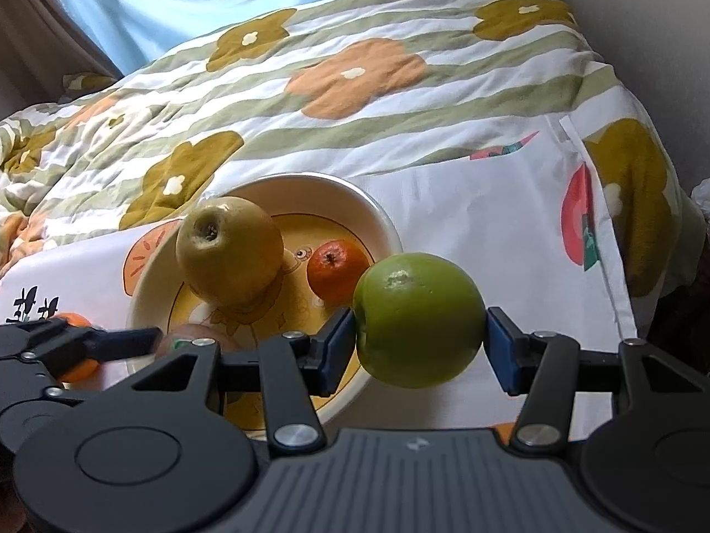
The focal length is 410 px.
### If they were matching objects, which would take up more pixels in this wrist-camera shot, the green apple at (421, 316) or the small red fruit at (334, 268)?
the green apple

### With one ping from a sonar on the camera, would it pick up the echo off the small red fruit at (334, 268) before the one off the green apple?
no

